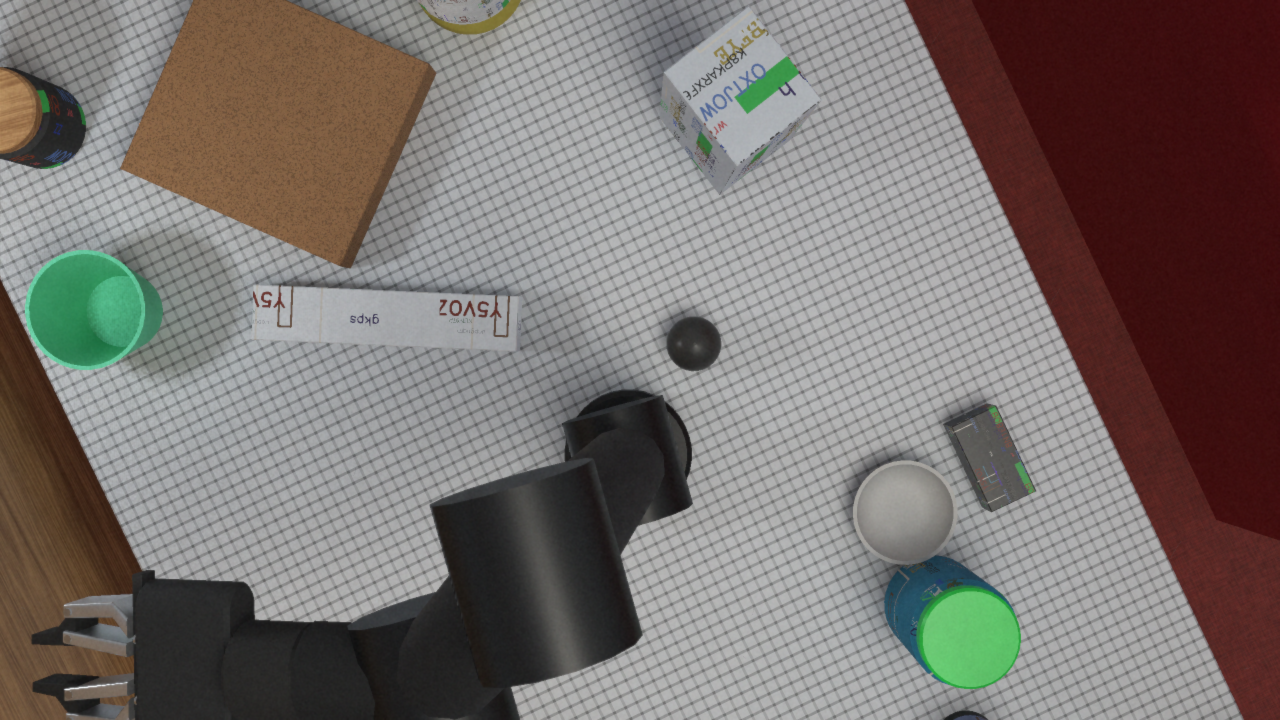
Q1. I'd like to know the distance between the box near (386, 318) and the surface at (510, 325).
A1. 9.5 centimeters

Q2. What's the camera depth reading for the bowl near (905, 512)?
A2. 117.3 centimeters

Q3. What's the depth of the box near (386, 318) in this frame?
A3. 113.9 centimeters

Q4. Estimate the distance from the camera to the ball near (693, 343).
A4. 113.1 centimeters

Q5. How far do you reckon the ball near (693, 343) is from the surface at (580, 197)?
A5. 15.1 centimeters

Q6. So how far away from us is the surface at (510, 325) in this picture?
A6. 113.9 centimeters

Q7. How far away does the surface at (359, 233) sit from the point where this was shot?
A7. 114.7 centimeters

